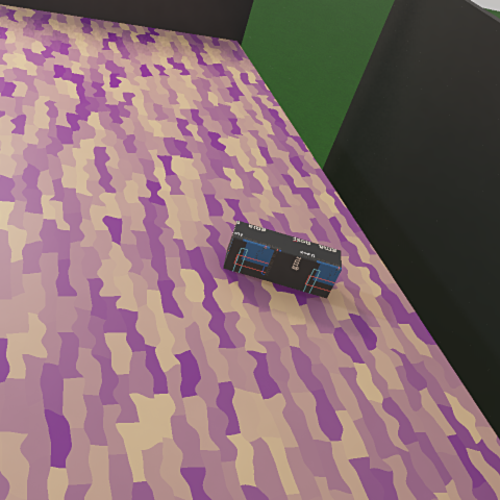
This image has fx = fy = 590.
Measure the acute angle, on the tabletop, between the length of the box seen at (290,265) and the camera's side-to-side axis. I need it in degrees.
6
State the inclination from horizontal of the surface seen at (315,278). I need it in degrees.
90
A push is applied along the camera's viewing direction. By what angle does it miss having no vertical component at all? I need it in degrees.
36
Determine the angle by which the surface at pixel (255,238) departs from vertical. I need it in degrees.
89
